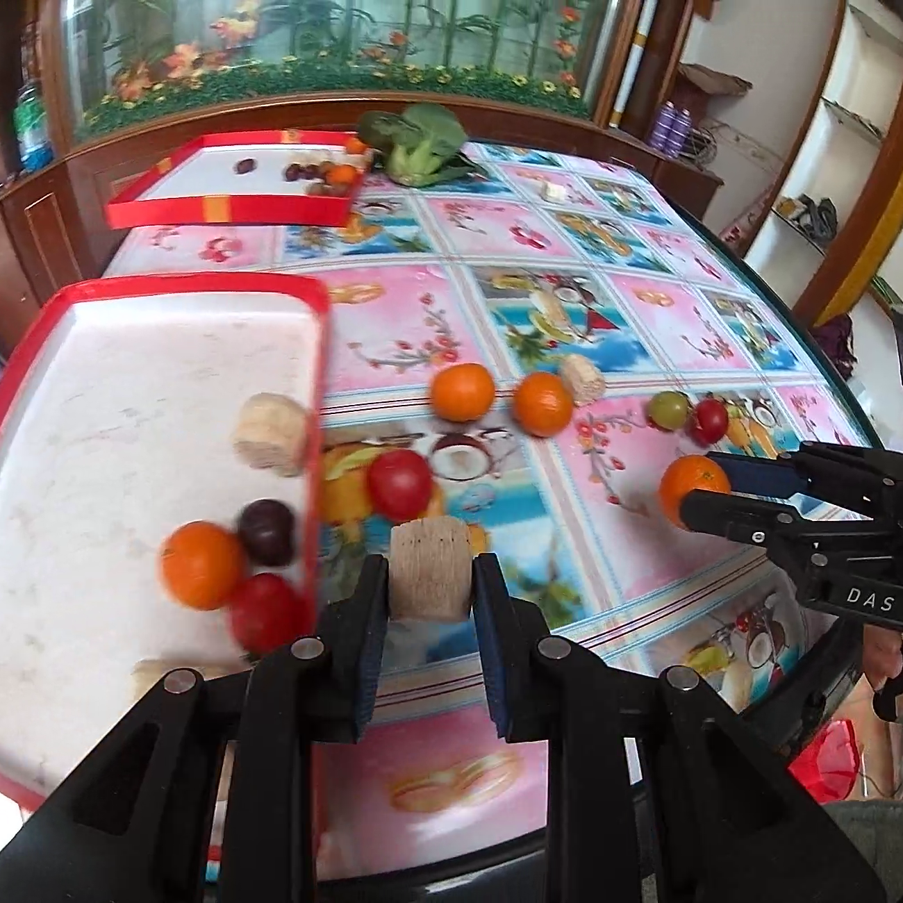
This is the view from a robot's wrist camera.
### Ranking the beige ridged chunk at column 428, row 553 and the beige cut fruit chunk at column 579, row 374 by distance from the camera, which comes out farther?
Looks like the beige cut fruit chunk.

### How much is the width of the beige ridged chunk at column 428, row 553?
roughly 2.1 centimeters

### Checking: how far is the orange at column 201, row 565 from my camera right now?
It's 13.6 centimeters away.

